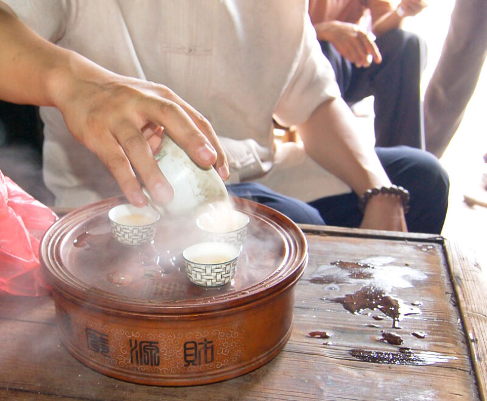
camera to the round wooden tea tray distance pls 73.5 cm
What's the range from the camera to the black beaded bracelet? 114.2 cm
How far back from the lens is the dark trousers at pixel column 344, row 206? 124.1 cm
